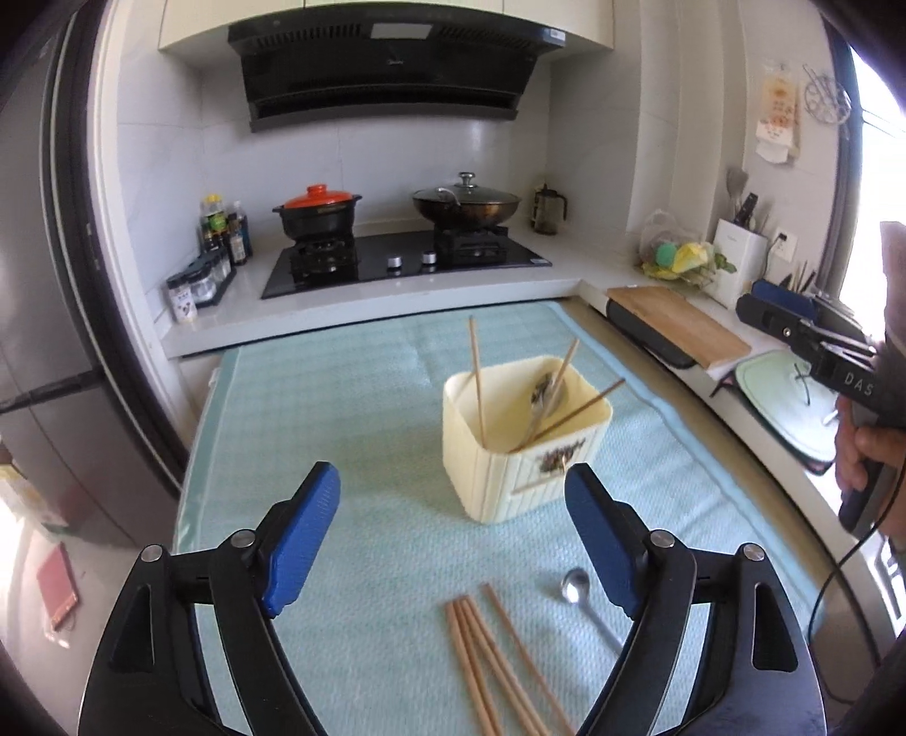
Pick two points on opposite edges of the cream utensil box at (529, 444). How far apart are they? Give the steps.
Real size ≈ 17.2 cm
Endpoints: (511, 363), (543, 503)
Size in pixels = √((543 − 511)² + (503 − 363)²) = 144 px
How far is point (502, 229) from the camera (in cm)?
96.6
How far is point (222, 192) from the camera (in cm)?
87.8
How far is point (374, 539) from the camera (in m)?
0.357
